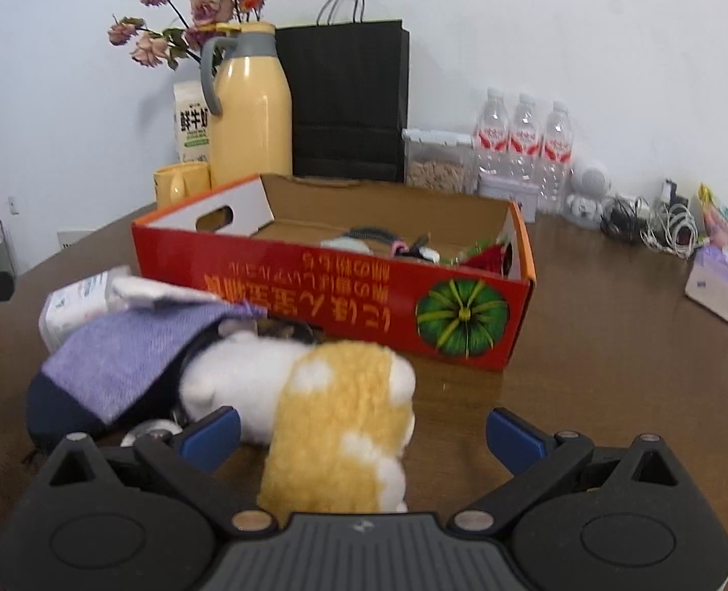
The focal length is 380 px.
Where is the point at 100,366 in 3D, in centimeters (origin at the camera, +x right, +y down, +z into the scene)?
(-14.6, 3.7, 16.9)

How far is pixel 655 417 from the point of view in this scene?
20.2 cm

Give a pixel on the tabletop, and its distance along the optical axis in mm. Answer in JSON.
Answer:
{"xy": [593, 361], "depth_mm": 261}

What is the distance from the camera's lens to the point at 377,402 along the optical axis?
0.475ft

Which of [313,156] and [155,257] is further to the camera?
[313,156]

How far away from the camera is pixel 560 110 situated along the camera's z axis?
582 mm

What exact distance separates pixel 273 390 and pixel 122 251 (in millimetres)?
410

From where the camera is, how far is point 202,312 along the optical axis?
0.212m

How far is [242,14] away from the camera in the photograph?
514mm

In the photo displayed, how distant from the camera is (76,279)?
0.361m

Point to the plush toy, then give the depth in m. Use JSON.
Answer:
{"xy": [334, 406], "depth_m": 0.141}

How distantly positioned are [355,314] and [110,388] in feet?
0.536

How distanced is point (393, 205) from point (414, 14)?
1.540ft

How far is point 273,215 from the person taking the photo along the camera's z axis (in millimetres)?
506

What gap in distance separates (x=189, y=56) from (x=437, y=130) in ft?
1.707

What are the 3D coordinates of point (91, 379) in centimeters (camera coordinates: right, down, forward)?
(-14.7, 4.2, 16.1)

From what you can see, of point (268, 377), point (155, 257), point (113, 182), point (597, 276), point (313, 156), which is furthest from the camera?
point (113, 182)

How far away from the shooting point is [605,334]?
0.296m

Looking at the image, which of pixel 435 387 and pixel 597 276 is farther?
pixel 597 276
